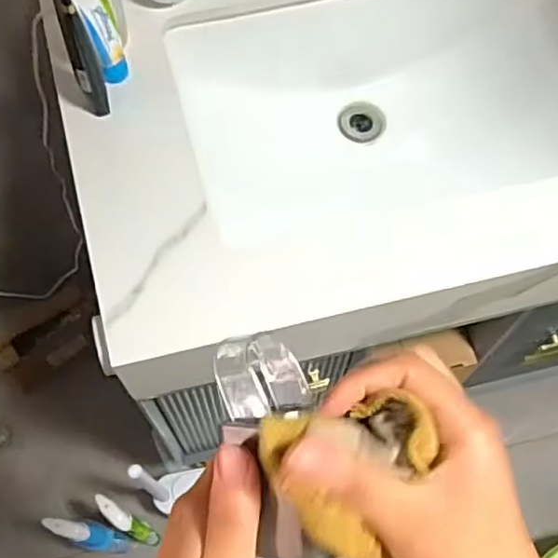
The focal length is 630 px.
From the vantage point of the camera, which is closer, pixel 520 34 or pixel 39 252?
pixel 520 34

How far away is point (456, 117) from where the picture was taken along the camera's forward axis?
105.4 cm

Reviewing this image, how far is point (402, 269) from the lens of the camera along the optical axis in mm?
806

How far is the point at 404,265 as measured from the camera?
81.0cm

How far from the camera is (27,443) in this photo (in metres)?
1.439

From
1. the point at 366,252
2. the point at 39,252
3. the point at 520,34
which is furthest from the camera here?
the point at 39,252

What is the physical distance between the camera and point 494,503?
229 millimetres

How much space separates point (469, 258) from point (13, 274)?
1011 mm

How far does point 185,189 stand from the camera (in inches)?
32.17

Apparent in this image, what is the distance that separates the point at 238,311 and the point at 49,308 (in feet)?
2.819

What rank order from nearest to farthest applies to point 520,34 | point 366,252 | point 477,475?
point 477,475 < point 366,252 < point 520,34

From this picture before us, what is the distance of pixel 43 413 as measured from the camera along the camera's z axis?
1.455 metres

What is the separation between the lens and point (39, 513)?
4.608ft

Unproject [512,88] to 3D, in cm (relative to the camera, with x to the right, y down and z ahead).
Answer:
(34.9, -27.0, 103.9)

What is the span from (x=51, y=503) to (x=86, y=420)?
0.216 meters

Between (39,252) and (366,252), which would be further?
(39,252)

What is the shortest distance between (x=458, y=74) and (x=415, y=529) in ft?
3.047

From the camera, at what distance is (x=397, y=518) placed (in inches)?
8.81

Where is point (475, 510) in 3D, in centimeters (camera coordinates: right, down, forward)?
(7.4, 8.7, 22.6)

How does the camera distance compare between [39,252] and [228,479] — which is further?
[39,252]

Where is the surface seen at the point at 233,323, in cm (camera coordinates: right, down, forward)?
(-5.3, 5.6, 72.8)

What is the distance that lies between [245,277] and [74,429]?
911 mm

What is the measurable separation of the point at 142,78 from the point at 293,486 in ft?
2.404
